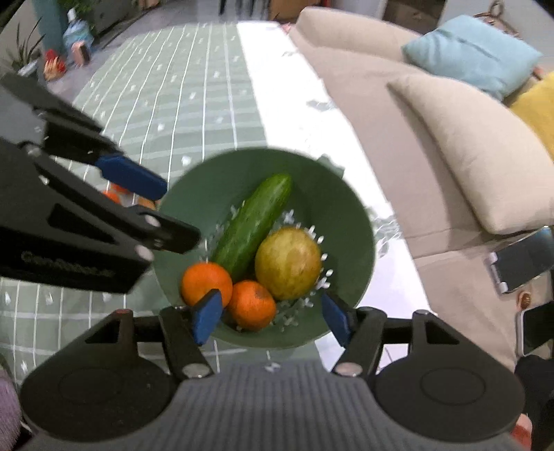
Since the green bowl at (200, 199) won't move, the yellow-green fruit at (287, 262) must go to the left in the image to meet it.
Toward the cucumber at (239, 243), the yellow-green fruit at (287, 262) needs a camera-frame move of 4.3 centimeters to the left, 1.5 centimeters up and 2.1 centimeters forward.
